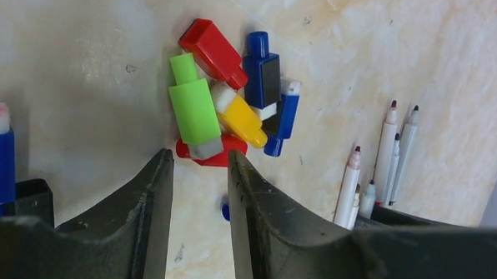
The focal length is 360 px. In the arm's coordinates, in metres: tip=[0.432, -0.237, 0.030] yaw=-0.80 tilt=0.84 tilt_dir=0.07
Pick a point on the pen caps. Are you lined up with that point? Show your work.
Pen caps: pixel (193, 107)
Going straight down, the gripper lands at: (199, 158)
Offset right in the picture ≈ -0.005 m
Offset up in the picture ≈ 0.023 m
Picture right, in the arm's axes = (cos(yaw), sin(yaw)) = (cos(-0.80), sin(-0.80)) = (0.697, -0.717)
Picture up, in the arm's axes = (-sin(yaw), cos(yaw)) = (0.717, 0.697)
Move = offset right * picture right + offset up * picture up = -0.005 * (0.697, -0.717) + 0.023 * (0.717, 0.697) = (0.013, 0.020) m
Goal = tip + move = (0.432, -0.237) + (0.013, 0.020) = (0.445, -0.217) m
Distance to move = sqrt(0.013^2 + 0.020^2) = 0.024 m
Lined up (within 0.02 m)? 0.024 >= 0.02, so no
